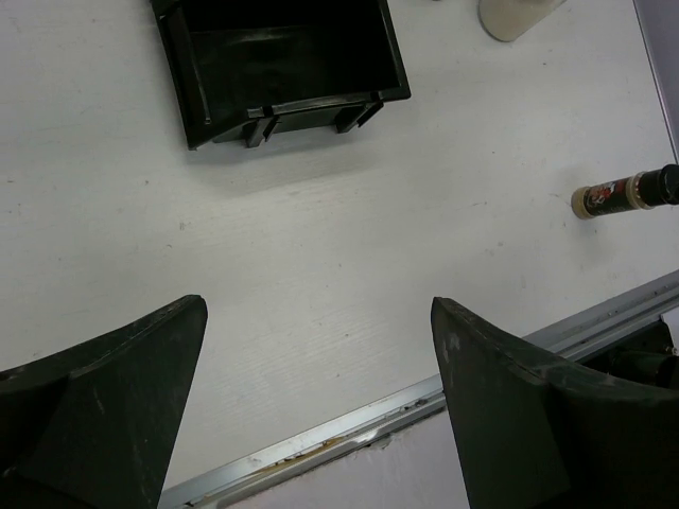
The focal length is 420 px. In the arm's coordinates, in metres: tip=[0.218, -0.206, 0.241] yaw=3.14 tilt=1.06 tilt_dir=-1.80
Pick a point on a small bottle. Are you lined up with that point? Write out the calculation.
Small bottle: at (649, 190)
Where the gripper would land if lowered vertically: (229, 308)
Error right in the image ≈ 0.394 m
Error up in the image ≈ 0.119 m
Image right, in the arm's axes = (cos(yaw), sin(yaw)) = (cos(3.14), sin(3.14)) = (-1.000, 0.002)
Image up, in the arm's axes = (-sin(yaw), cos(yaw)) = (-0.002, -1.000)
Move = error right × image right + error up × image up = 0.394 × (-1.000, 0.002) + 0.119 × (-0.002, -1.000) = (-0.394, -0.118) m
Target = tip + move = (0.218, -0.206) + (-0.394, -0.118) = (-0.176, -0.324) m
Length of the move = √((-0.394)² + (-0.118)²) = 0.411 m
Lined up (within 0.02 m)? 0.411 ≥ 0.02, so no
